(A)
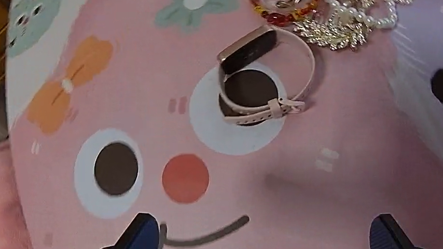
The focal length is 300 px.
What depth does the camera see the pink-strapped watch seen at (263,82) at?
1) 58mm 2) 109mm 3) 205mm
3
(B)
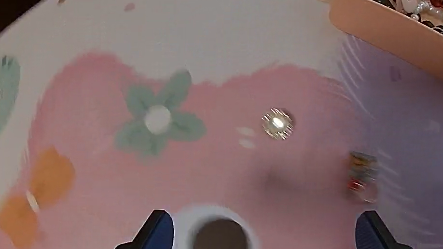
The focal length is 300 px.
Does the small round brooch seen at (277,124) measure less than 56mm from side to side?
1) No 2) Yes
2
